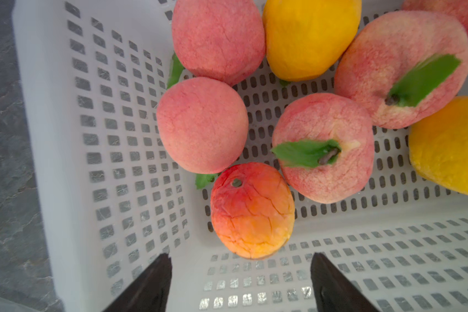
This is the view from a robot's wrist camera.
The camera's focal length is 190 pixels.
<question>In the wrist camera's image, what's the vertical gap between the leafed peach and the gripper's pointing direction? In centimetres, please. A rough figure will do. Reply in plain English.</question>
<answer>Offset is 4 cm up.</answer>
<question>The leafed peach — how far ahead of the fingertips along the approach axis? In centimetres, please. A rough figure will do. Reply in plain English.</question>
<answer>Estimated 5 cm.</answer>
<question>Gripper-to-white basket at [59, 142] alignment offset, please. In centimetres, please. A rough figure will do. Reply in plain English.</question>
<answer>Jog 9 cm to the left and 5 cm up.</answer>
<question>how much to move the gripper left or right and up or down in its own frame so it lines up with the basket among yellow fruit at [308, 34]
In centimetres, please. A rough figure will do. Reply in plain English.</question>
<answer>To center the basket among yellow fruit at [308, 34] on the tool axis, the gripper moves 4 cm to the right and 10 cm up.</answer>
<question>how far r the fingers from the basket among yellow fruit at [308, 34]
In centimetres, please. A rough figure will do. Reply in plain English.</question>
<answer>Close to 14 cm.</answer>
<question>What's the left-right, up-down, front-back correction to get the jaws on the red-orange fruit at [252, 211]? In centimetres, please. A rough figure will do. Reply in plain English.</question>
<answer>1 cm to the right, 1 cm up and 3 cm forward to reach the red-orange fruit at [252, 211].</answer>
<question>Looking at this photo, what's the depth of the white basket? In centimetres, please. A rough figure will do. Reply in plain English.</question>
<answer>Its depth is about 10 cm.</answer>
